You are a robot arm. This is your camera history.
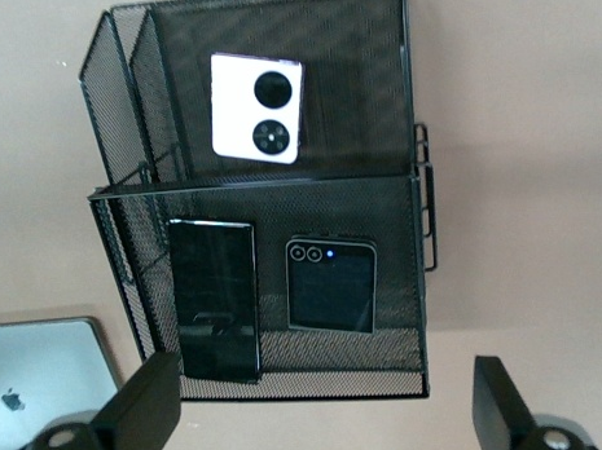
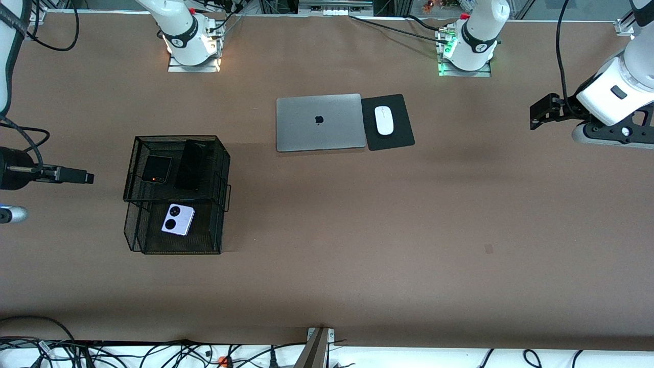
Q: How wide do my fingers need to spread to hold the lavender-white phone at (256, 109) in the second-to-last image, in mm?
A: 75 mm
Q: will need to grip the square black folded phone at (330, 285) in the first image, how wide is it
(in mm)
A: 70 mm
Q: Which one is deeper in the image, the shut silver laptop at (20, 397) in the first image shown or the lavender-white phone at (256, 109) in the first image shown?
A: the shut silver laptop
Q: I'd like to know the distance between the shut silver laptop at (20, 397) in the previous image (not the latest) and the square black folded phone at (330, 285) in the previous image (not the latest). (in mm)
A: 540 mm
